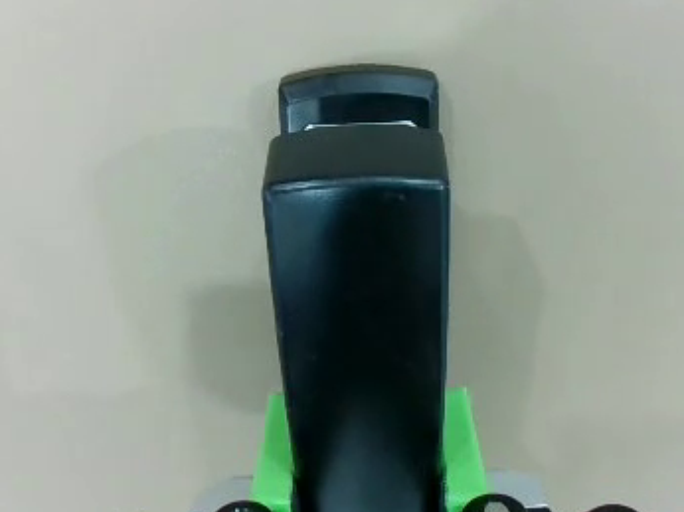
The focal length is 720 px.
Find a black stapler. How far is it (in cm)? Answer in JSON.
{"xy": [356, 342], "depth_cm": 10.6}
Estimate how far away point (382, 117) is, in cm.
14.1
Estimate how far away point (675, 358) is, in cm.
16.9
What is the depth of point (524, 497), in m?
0.112
